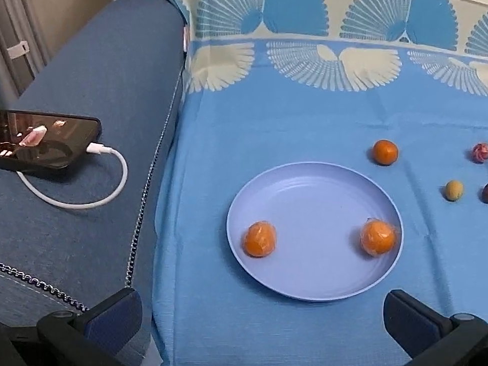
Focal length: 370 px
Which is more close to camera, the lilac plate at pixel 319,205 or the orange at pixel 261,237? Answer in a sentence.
Comparing how far the lilac plate at pixel 319,205 and the orange at pixel 261,237 are from the camera, the nearer is the orange.

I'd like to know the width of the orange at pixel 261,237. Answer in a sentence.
The estimated width of the orange at pixel 261,237 is 35 millimetres.

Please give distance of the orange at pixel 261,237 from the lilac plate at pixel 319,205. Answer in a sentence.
The estimated distance from the lilac plate at pixel 319,205 to the orange at pixel 261,237 is 100 millimetres.

